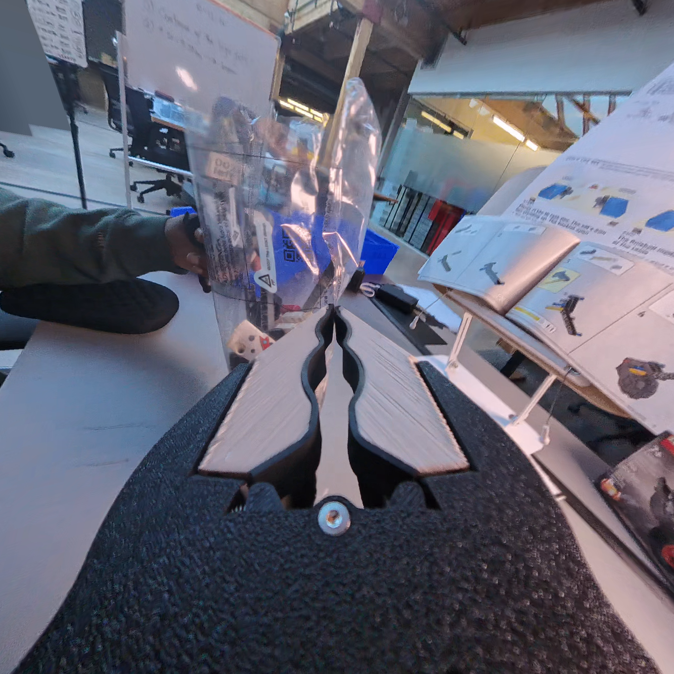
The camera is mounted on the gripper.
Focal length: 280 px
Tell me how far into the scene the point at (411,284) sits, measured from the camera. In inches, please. 133.8 in.
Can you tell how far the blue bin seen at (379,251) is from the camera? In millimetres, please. 863 mm.
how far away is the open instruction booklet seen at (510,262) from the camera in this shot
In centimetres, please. 37.1 cm.
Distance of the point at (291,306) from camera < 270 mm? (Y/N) Y.
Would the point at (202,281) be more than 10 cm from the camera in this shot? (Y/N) Y.
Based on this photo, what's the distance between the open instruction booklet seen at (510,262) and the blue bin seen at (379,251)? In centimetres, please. 52.7 cm.
